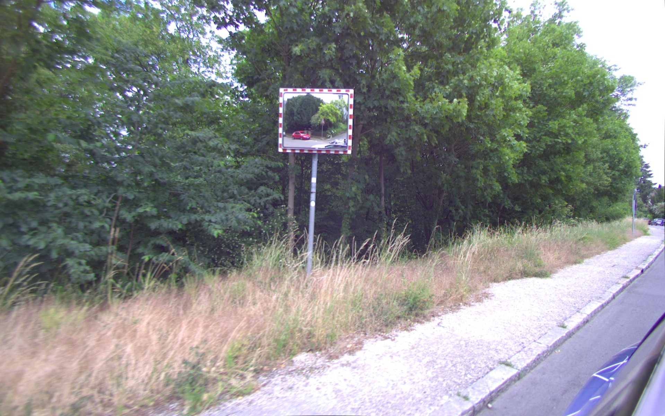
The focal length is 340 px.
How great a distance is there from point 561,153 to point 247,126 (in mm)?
15541

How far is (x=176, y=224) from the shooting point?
5447mm

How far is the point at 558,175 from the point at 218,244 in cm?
1565

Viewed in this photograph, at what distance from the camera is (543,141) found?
13.7 m

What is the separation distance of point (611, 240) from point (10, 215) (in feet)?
58.5

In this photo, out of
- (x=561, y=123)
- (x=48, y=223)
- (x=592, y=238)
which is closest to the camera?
(x=48, y=223)

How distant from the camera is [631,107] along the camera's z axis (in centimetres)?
3595

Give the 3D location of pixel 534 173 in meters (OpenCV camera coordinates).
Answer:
(8.70, -1.24, 14.51)

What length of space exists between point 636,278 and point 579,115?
8.27 m

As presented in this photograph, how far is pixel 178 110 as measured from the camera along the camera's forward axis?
208 inches

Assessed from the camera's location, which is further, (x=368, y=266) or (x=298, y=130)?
(x=368, y=266)

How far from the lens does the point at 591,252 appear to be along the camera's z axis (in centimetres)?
1095

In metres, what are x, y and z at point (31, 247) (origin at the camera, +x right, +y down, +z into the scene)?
(-3.86, 0.54, 4.47)

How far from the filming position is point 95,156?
5.25m

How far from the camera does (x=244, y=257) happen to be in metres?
8.38

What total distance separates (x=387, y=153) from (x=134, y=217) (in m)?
6.31

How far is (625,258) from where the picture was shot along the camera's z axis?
33.9 ft

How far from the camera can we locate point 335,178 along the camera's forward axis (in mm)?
11336

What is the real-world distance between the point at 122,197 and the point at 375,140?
6.04 meters

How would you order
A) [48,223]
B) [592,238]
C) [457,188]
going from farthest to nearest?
[592,238] → [457,188] → [48,223]

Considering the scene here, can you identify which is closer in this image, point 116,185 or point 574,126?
point 116,185

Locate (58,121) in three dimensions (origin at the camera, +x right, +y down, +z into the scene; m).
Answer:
(-4.42, -1.30, 5.63)

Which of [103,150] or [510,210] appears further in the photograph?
[510,210]
